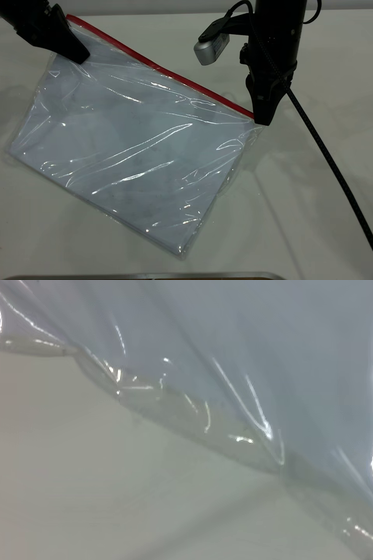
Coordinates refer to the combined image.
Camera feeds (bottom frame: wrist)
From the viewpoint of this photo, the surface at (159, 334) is 19.0 cm away.
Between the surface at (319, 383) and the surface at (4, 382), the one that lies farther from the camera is the surface at (4, 382).
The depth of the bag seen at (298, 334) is 17.6 cm.
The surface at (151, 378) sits 19.6 cm from the camera.
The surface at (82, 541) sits 22.8 cm from the camera.
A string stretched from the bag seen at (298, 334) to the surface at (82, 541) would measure 11.4 cm.
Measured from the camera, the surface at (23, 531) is 23.5 cm away.
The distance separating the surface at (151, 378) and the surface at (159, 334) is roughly 1.5 cm.
